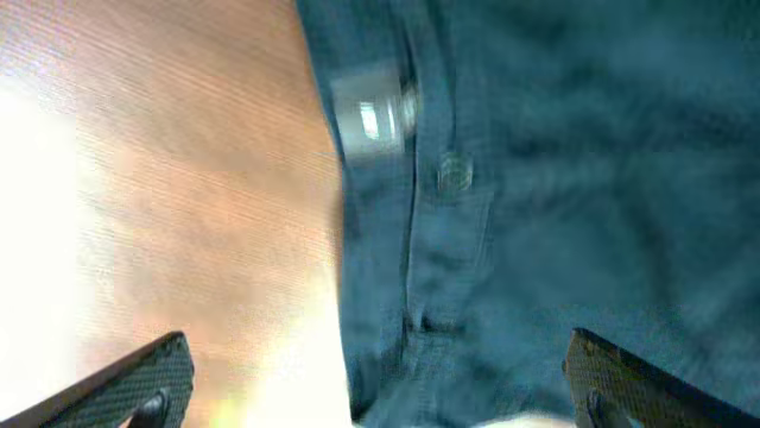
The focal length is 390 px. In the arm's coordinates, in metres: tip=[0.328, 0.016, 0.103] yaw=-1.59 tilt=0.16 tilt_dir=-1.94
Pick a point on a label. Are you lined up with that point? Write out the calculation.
Label: pixel (374, 113)
Where the gripper would land: (346, 169)
Error right in the image ≈ 0.014 m
Error up in the image ≈ 0.028 m
Image right, in the arm's axes = (cos(yaw), sin(yaw)) = (cos(-1.59), sin(-1.59)) = (-0.019, -1.000)
Image up, in the arm's axes = (-sin(yaw), cos(yaw)) = (1.000, -0.019)
Move = error right × image right + error up × image up = 0.014 × (-0.019, -1.000) + 0.028 × (1.000, -0.019) = (0.028, -0.015) m
Target = tip + move = (0.328, 0.016) + (0.028, -0.015) = (0.356, 0.001) m
Length of the move = √(0.028² + (-0.015)²) = 0.032 m
Lined up (within 0.02 m)? 0.032 ≥ 0.02, so no
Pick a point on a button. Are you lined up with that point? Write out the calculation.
Button: pixel (454, 174)
Where the gripper would land: (346, 169)
Error right in the image ≈ 0.057 m
Error up in the image ≈ -0.006 m
Image right, in the arm's axes = (cos(yaw), sin(yaw)) = (cos(-1.59), sin(-1.59)) = (-0.019, -1.000)
Image up, in the arm's axes = (-sin(yaw), cos(yaw)) = (1.000, -0.019)
Move = error right × image right + error up × image up = 0.057 × (-0.019, -1.000) + (-0.006) × (1.000, -0.019) = (-0.007, -0.057) m
Target = tip + move = (0.328, 0.016) + (-0.007, -0.057) = (0.321, -0.041) m
Length of the move = √((-0.007)² + (-0.057)²) = 0.057 m
Lined up (within 0.02 m)? 0.057 ≥ 0.02, so no
